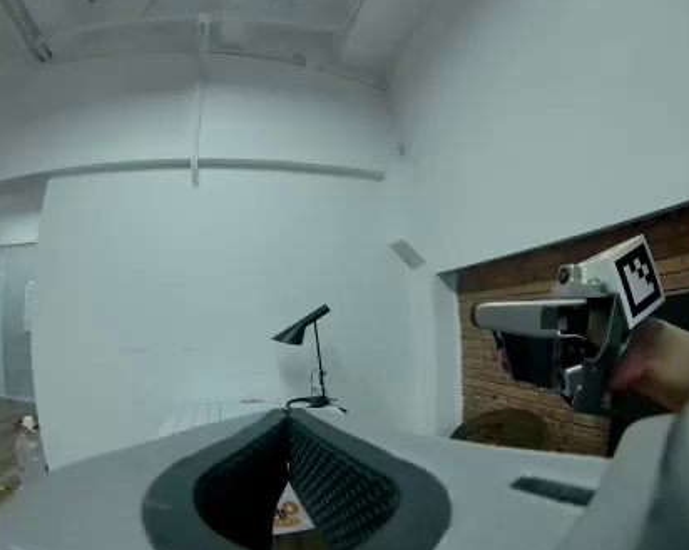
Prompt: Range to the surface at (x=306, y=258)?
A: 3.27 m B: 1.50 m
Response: B

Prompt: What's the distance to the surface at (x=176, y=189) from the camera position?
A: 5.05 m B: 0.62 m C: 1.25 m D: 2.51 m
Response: C

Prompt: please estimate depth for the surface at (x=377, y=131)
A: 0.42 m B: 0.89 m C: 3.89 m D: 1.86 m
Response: D

